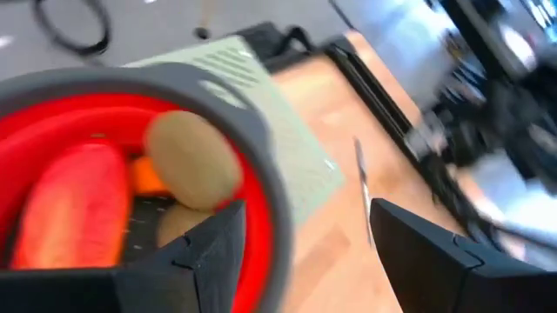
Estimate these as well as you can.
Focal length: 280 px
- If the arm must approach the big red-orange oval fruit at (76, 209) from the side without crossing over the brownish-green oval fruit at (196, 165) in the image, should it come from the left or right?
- Left
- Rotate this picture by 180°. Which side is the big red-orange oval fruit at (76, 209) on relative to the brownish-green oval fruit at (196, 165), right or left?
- Right
